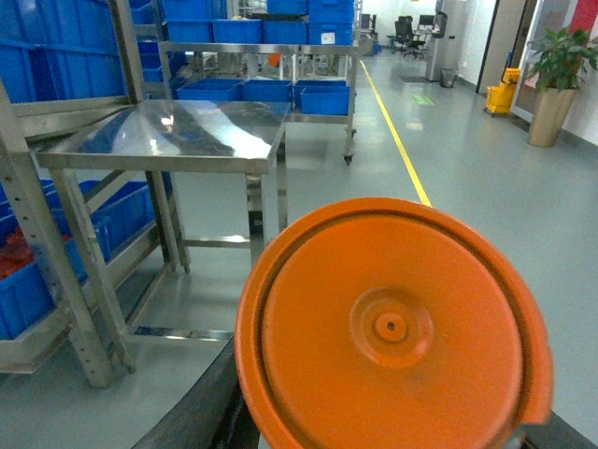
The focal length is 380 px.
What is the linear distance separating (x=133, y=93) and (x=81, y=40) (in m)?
0.22

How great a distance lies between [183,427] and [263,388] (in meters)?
0.01

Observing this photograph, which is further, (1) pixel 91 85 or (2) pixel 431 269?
(1) pixel 91 85

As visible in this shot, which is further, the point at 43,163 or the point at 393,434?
the point at 43,163

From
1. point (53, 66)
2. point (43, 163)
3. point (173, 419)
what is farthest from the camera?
point (53, 66)

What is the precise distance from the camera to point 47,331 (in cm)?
98.5

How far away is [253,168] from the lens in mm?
865

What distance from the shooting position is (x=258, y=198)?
89.5 cm

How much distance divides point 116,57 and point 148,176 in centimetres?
43.1

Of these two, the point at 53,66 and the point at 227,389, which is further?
the point at 53,66

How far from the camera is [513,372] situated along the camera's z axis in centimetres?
6.4

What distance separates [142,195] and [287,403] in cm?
171.2

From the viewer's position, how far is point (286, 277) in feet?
0.22

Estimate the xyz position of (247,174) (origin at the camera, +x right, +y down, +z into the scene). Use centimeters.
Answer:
(-13.7, -13.8, 87.6)

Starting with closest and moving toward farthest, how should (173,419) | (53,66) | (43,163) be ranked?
1. (173,419)
2. (43,163)
3. (53,66)

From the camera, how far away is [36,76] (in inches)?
40.90

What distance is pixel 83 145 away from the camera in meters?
0.92

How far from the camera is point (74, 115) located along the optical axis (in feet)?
3.33

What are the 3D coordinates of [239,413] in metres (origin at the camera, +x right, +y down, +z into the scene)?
(-0.012, 0.033, 0.069)

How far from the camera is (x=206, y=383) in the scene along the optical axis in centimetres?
6.9

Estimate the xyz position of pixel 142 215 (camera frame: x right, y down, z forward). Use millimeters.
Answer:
(-717, -79, 1645)

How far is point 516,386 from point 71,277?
114.4cm
